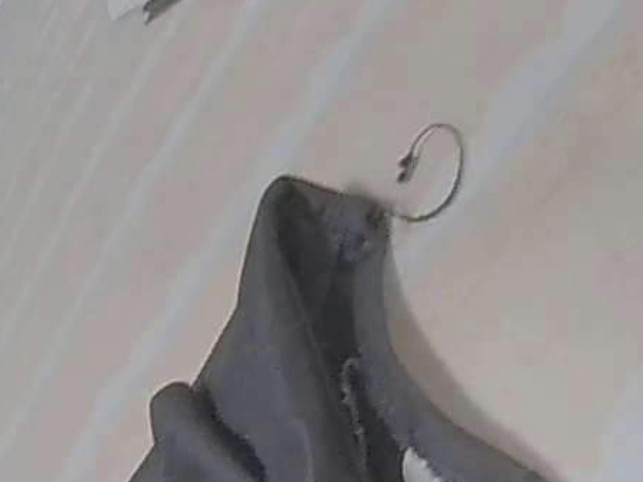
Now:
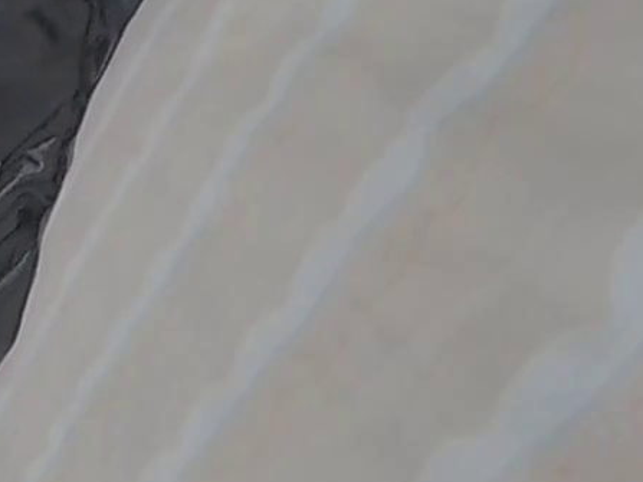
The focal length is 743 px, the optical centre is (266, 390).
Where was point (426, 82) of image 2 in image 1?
out of view
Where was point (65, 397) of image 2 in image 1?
out of view
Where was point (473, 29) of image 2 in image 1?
out of view
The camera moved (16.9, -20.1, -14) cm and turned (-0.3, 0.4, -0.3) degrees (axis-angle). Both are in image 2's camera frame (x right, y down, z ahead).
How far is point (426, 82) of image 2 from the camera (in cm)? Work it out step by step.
In image 1: out of view, so can't triangulate
Depth by eye ≈ 17.5 cm
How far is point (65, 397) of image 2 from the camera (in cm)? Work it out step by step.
In image 1: out of view, so can't triangulate
Depth by eye ≈ 31.3 cm
